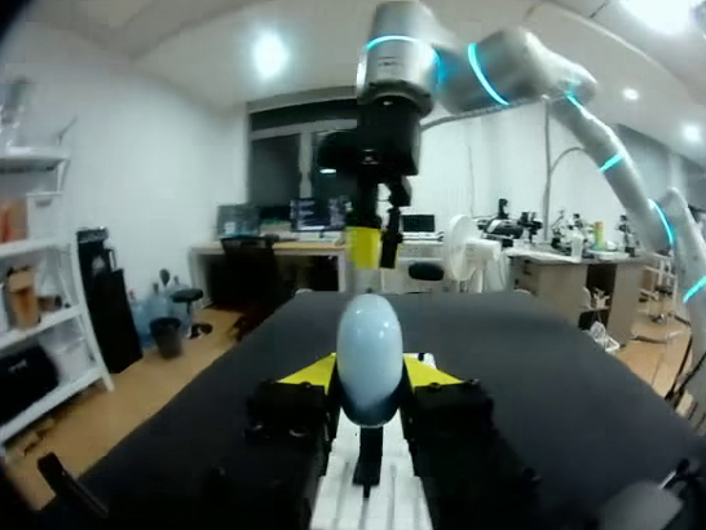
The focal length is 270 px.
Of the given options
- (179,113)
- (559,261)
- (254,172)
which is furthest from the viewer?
(254,172)

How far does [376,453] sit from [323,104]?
3345 millimetres

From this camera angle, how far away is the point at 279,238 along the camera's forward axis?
2.537m

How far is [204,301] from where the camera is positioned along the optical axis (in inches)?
102.89

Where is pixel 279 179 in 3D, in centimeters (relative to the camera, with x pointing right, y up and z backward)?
(-88.5, 102.1, -306.9)

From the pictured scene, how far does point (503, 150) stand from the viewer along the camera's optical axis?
229.8 centimetres

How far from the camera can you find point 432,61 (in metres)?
0.245

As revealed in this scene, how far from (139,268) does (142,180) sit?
747 millimetres

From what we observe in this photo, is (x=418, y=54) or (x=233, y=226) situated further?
(x=233, y=226)

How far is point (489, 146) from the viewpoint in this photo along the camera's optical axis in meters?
2.338

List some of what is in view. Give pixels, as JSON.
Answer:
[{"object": "case", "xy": [370, 352]}, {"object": "board", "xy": [370, 509]}]

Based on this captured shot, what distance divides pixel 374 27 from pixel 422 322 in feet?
1.728

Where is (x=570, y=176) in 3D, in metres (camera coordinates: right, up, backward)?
(2.353, 0.947, -2.133)

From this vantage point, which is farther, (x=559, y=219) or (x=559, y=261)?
(x=559, y=219)

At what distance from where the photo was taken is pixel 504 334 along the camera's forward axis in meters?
0.443

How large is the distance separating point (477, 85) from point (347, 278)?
6.840 ft

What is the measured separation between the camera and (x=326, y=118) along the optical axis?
2.832 m

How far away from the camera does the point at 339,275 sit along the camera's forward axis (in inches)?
87.50
